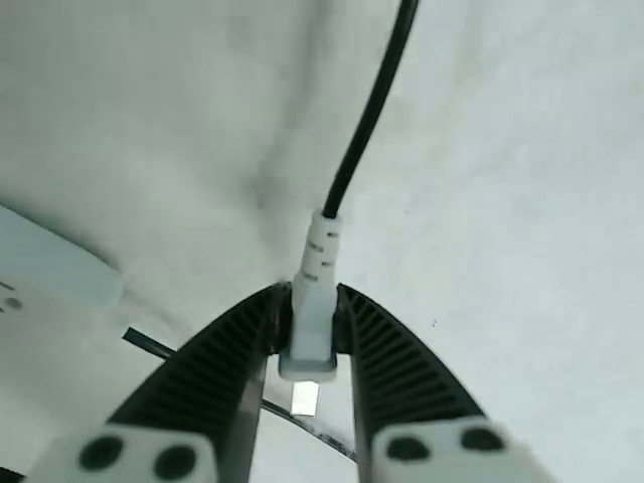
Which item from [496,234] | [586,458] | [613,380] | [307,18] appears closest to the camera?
[307,18]

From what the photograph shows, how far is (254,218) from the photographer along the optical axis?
136 millimetres

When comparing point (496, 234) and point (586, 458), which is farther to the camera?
point (586, 458)

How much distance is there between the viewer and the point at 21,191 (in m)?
0.135

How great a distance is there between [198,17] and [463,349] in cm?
13.2

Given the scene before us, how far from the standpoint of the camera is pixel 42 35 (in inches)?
4.36

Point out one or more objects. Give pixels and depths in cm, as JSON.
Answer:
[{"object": "white two-prong plug", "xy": [310, 333], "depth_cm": 12.3}, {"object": "white outlet socket", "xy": [50, 266], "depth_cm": 13.2}]

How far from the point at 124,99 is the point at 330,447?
0.162 meters

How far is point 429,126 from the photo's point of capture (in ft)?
0.388

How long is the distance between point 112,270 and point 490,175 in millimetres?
121

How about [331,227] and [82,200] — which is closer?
[331,227]

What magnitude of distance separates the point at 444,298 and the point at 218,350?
0.256 feet

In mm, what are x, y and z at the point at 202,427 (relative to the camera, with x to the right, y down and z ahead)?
(-23, 33, 82)

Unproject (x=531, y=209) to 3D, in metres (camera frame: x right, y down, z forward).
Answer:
(0.057, -0.009, 0.130)

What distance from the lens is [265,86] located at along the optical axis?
0.377 feet

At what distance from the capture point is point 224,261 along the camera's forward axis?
5.76 inches

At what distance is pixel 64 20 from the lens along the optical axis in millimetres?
109

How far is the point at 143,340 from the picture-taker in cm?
15.0
